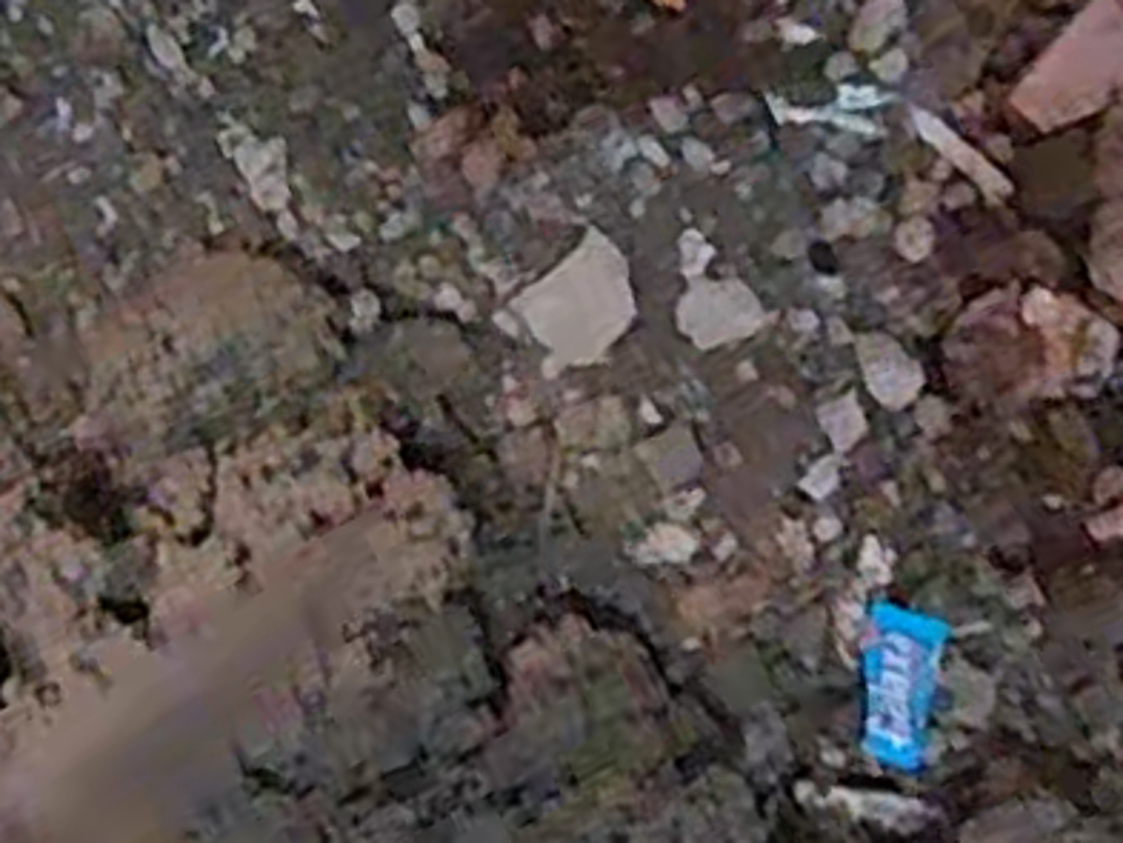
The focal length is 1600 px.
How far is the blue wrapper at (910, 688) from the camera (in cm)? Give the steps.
Edge pixels: (911, 608), (882, 770)
Physical span ~ 5.2 cm
Span in the image = sqrt((911 - 882)**2 + (770 - 608)**2) = 165 px
Depth = focal length * physical span / span in the image = 1600 * 5.2 / 165 = 50.4 cm
